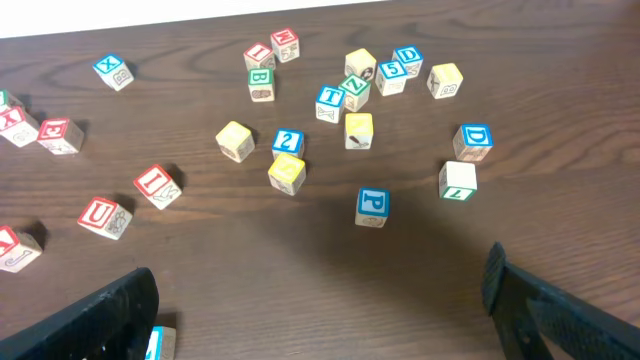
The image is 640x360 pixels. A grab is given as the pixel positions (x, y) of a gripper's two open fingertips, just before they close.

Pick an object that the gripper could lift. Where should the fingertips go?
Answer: [[335, 136], [378, 137]]

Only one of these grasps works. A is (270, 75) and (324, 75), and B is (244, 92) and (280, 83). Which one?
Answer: B

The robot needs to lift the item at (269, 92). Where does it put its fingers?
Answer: [[243, 90], [283, 89]]

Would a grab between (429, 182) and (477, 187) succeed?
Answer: Yes

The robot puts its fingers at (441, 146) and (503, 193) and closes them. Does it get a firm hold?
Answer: No

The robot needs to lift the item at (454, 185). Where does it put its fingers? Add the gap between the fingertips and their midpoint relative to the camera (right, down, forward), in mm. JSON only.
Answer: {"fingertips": [[424, 162], [481, 212]], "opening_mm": 79, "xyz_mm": [148, 9, 353]}

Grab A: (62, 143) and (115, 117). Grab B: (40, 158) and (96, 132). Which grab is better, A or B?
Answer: B

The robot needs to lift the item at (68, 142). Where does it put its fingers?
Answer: [[40, 150], [94, 135]]

